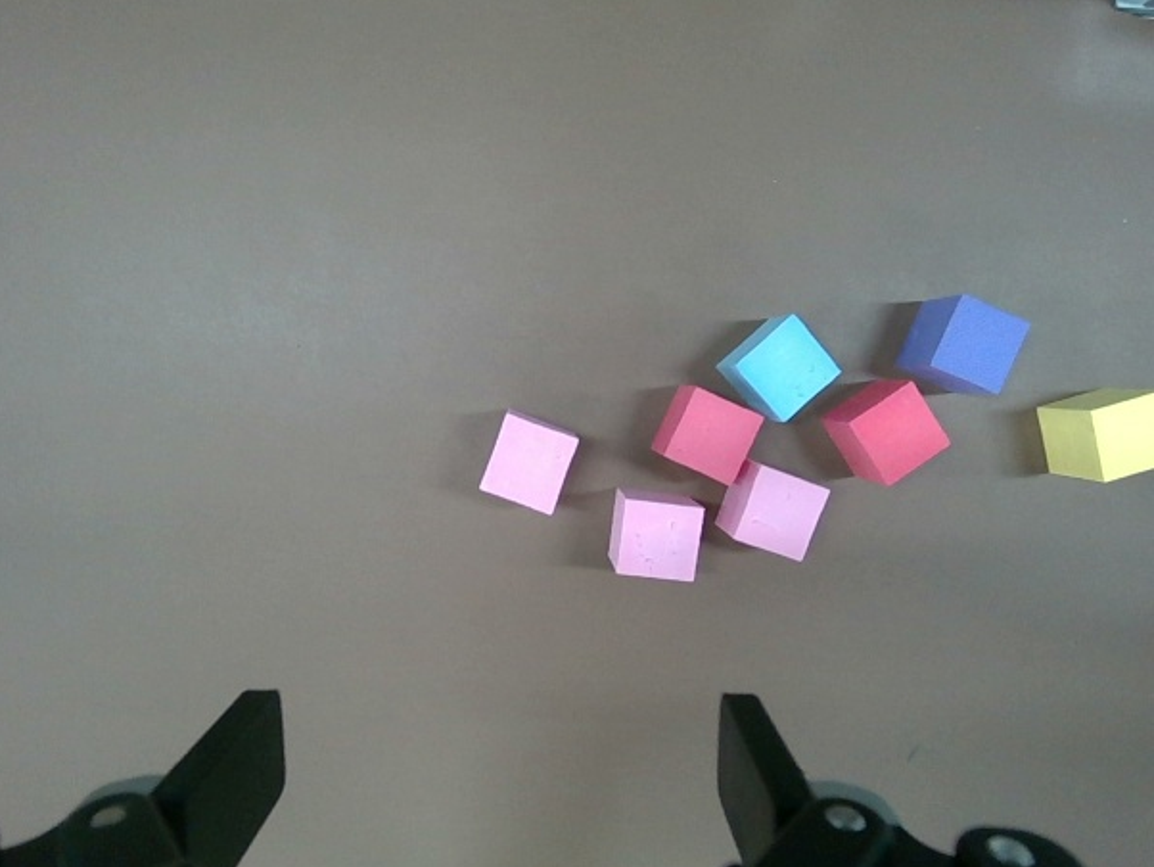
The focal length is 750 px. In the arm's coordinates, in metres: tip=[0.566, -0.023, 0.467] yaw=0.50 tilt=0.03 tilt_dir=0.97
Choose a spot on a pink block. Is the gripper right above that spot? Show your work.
Pink block: at (530, 461)
Where the gripper would land: (519, 496)
Gap right in the image ≈ 0.010 m
Gap up in the image ≈ 0.028 m
Image right, in the arm's axes = (cos(yaw), sin(yaw)) = (cos(0.50), sin(0.50)) = (0.878, 0.479)
Image up, in the arm's axes = (-sin(yaw), cos(yaw)) = (-0.479, 0.878)
Move = gap right × image right + gap up × image up = 0.010 × (0.878, 0.479) + 0.028 × (-0.479, 0.878) = (-0.005, 0.029) m
Goal = tip + move = (0.566, -0.023) + (-0.005, 0.029) = (0.561, 0.006) m
Length of the move = √((-0.005)² + 0.029²) = 0.029 m
Lined up (within 0.02 m)? 0.029 ≥ 0.02, so no
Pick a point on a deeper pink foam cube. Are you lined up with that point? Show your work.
Deeper pink foam cube: at (708, 432)
Where the gripper would land: (519, 496)
Gap right in the image ≈ 0.148 m
Gap up in the image ≈ 0.048 m
Image right, in the arm's axes = (cos(yaw), sin(yaw)) = (cos(0.50), sin(0.50)) = (0.878, 0.479)
Image up, in the arm's axes = (-sin(yaw), cos(yaw)) = (-0.479, 0.878)
Move = gap right × image right + gap up × image up = 0.148 × (0.878, 0.479) + 0.048 × (-0.479, 0.878) = (0.107, 0.113) m
Goal = tip + move = (0.566, -0.023) + (0.107, 0.113) = (0.673, 0.090) m
Length of the move = √(0.107² + 0.113²) = 0.156 m
Lined up (within 0.02 m)? 0.156 ≥ 0.02, so no
